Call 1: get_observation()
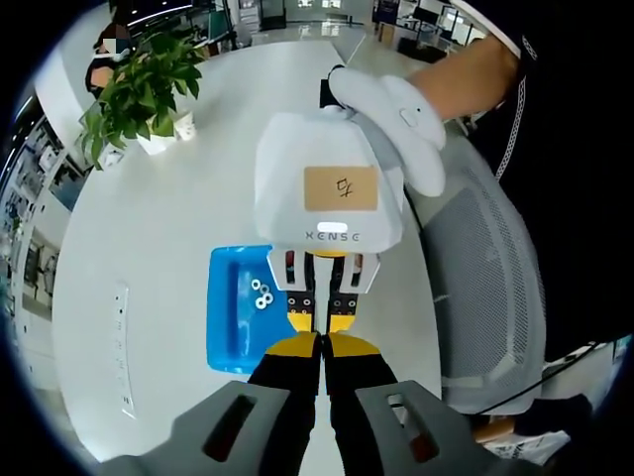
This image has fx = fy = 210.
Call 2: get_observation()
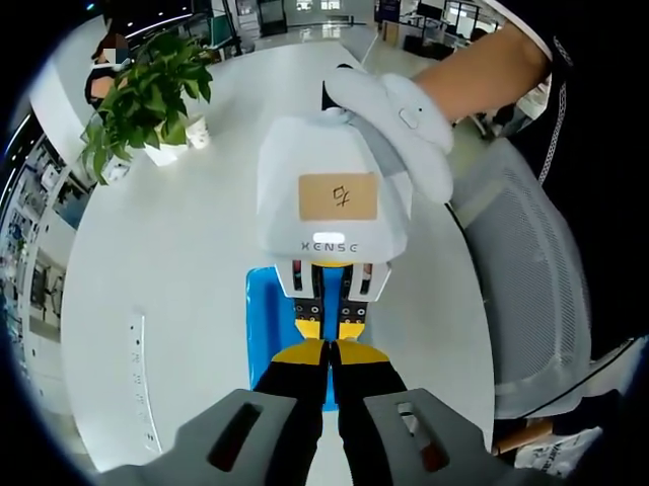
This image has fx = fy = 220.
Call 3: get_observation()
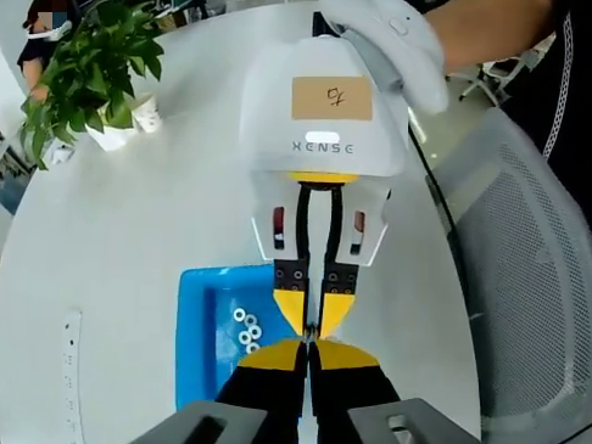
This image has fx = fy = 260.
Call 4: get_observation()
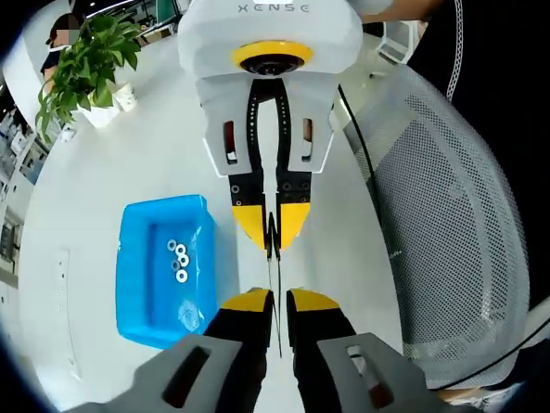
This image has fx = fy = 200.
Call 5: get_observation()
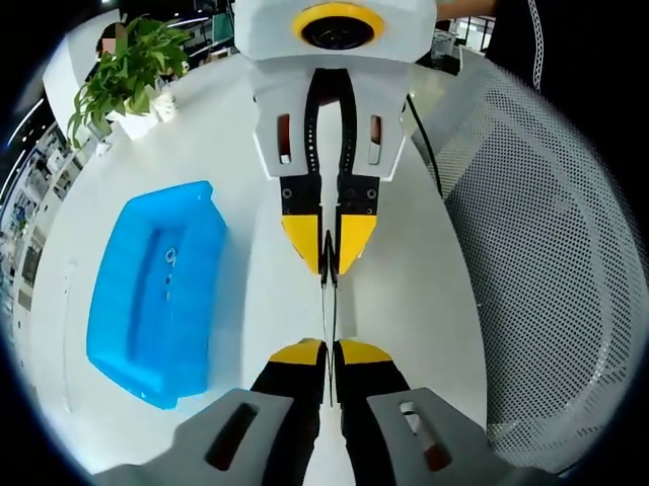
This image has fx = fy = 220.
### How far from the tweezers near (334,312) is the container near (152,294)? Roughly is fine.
172 millimeters

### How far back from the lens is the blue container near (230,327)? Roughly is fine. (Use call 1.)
266 millimeters

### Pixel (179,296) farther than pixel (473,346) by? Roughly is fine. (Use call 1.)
62 millimeters

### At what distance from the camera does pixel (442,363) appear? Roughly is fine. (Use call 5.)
122 millimeters

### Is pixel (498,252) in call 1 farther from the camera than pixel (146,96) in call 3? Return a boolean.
false

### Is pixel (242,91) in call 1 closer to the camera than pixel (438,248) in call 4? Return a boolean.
false

